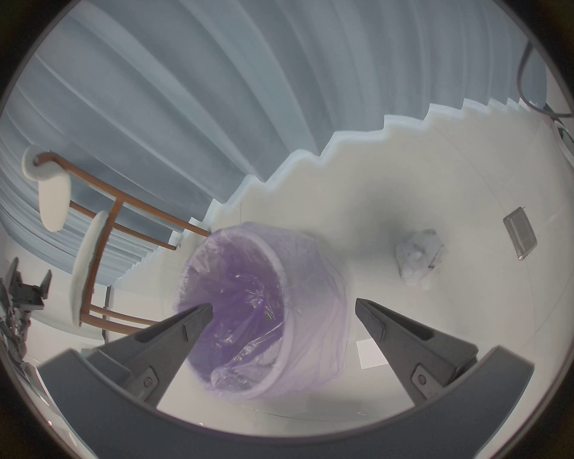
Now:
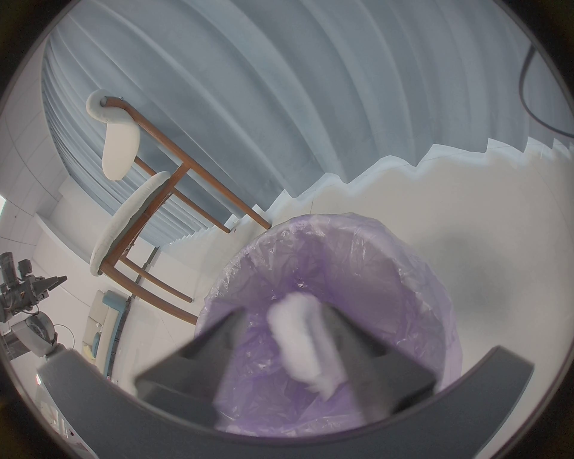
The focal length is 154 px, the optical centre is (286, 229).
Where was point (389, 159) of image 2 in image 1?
[298, 153]
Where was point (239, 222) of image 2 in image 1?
[182, 237]
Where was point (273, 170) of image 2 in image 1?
[199, 185]
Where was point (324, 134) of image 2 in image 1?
[233, 147]
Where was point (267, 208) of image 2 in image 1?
[202, 218]
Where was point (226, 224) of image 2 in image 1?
[170, 242]
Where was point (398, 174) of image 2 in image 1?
[306, 165]
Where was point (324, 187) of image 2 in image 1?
[248, 187]
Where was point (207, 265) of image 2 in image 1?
[165, 286]
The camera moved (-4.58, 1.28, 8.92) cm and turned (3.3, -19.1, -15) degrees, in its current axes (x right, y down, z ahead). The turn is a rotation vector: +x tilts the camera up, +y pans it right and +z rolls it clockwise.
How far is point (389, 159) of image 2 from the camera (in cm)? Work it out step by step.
Match in image 1: (298, 153)
Lens distortion: too large to triangulate
Depth by eye: about 42.4 cm
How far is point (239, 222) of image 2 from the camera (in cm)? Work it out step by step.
Match in image 1: (182, 237)
Lens distortion: too large to triangulate
Depth by eye: about 84.0 cm
